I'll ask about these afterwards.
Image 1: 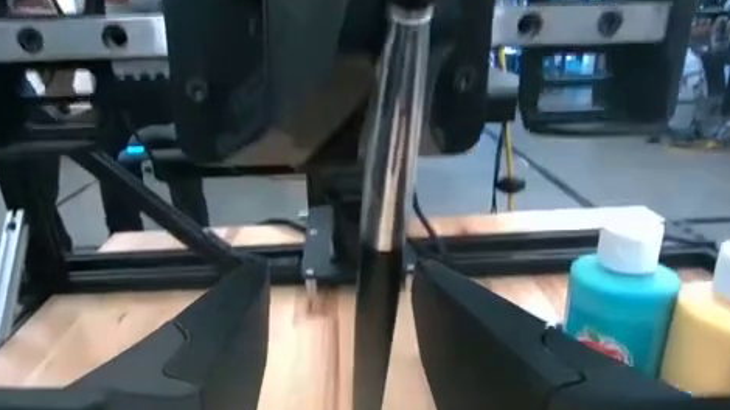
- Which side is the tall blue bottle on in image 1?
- Right.
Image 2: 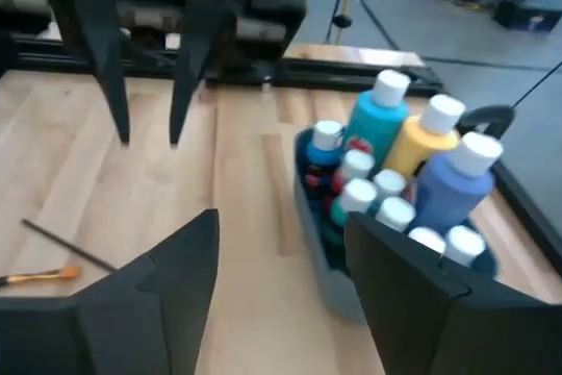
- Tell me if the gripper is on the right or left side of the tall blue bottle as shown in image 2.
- Left.
